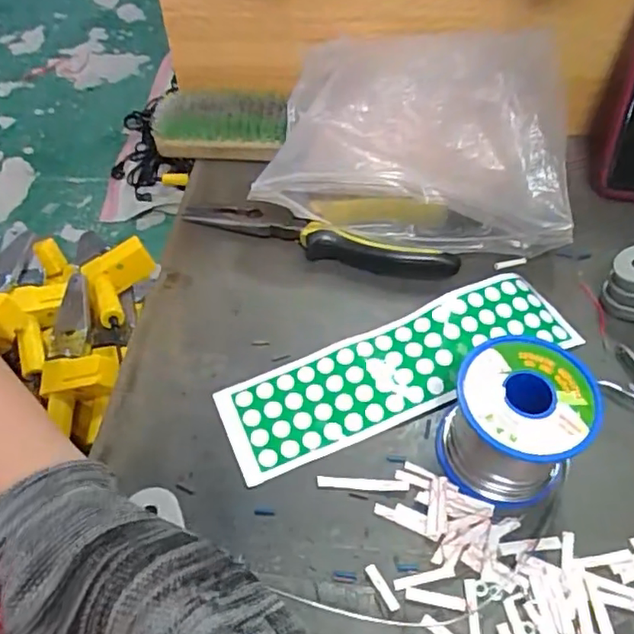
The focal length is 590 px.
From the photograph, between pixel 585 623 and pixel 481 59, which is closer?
pixel 585 623

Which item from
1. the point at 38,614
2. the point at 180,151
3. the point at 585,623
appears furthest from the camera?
the point at 180,151

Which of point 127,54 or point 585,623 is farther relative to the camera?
point 127,54

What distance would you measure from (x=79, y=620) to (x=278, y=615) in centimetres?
7.1

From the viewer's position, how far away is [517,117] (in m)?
0.40

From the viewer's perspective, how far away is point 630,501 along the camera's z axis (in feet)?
1.02

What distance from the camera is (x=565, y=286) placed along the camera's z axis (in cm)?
40.1

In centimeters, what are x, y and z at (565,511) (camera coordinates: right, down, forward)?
(12.8, 10.0, 30.5)

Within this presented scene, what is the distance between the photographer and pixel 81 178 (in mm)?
1710

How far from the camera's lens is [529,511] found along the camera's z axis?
0.31 meters

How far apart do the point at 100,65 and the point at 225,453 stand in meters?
2.32

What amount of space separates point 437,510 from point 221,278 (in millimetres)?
204

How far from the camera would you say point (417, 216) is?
1.328 feet

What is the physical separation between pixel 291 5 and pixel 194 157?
0.438ft

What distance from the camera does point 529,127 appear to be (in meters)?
0.40

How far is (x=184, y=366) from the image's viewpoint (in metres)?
0.36

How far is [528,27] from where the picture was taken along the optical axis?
41.8cm

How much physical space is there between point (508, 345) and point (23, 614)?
0.23 meters

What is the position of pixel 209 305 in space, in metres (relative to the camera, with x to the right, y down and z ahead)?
(-0.070, -0.008, 0.388)

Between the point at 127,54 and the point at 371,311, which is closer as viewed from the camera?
the point at 371,311

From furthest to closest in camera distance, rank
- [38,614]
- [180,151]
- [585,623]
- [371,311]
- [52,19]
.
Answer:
[52,19] > [180,151] > [371,311] > [585,623] > [38,614]

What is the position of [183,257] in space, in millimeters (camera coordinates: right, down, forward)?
(-94, -41, 418)

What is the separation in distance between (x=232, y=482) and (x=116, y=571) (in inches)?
4.64
